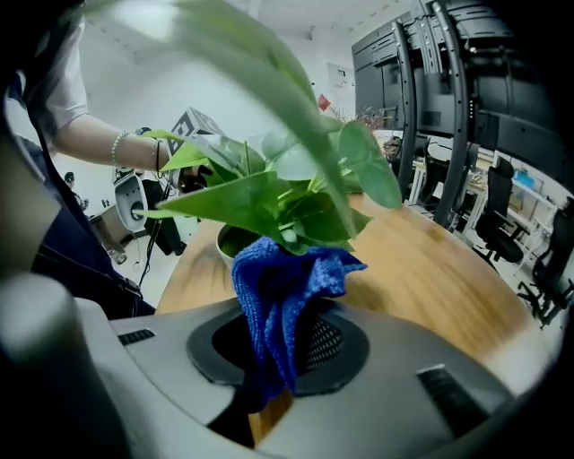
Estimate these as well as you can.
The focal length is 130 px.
What is the depth value of the blue cloth located at (x=282, y=291)? 3.5 inches.
Tell me the distance between the blue cloth located at (x=282, y=291) and pixel (x=262, y=319). 0.9 inches.
Find the distance between pixel (x=260, y=255) and the camera. 2.9 inches.
How distant is pixel (x=311, y=296) from pixel (x=352, y=322)? 1.1 inches.
Can you tell how far pixel (x=311, y=296) is from the camera? 3.0 inches.
Say how far pixel (x=347, y=309) is from pixel (x=260, y=255). 2.5 inches.
Can you tell how far pixel (x=315, y=344) is from the camera? 2.9 inches.
Estimate the distance between the camera and pixel (x=347, y=309). 2.9 inches.
